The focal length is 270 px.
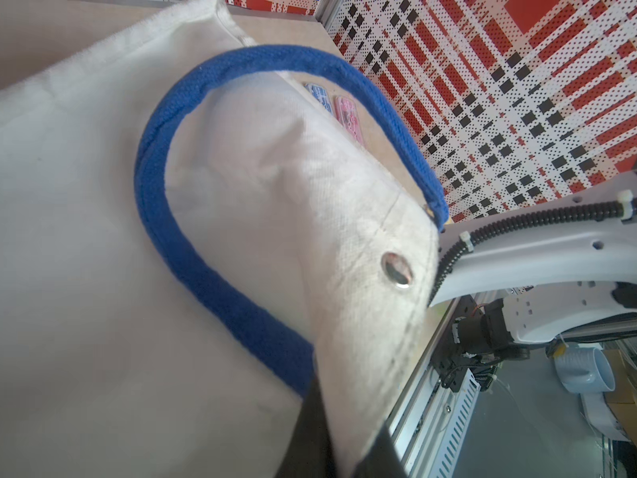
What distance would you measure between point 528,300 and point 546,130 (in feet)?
1.322

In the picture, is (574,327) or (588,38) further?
(588,38)

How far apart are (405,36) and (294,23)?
27.5cm

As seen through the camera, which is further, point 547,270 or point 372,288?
point 547,270

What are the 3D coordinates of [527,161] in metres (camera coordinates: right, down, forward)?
(0.481, -0.166, 0.580)

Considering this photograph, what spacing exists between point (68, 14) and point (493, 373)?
2.908 ft

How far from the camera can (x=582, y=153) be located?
0.510 meters

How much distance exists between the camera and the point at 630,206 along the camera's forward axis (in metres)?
0.153

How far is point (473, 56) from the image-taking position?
1.863 ft

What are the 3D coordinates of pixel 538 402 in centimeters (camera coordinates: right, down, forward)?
(49.2, 34.2, 56.8)

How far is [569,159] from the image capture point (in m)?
0.528

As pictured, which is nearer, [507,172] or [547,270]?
[547,270]

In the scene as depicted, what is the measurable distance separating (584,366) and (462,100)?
2.216ft

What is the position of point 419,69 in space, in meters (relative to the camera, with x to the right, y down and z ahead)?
(0.256, -0.400, 0.652)

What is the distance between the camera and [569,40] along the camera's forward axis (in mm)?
459

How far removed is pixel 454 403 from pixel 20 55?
74.6 cm

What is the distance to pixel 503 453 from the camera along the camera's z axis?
0.466 meters

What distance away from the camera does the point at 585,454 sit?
1.910 feet

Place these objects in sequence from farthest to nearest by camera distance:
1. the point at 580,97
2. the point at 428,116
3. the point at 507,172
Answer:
the point at 428,116, the point at 507,172, the point at 580,97

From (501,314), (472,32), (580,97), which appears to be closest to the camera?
(501,314)

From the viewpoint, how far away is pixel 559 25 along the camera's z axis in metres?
0.460

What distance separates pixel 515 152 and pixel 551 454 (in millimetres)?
612

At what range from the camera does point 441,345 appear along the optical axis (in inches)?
18.79
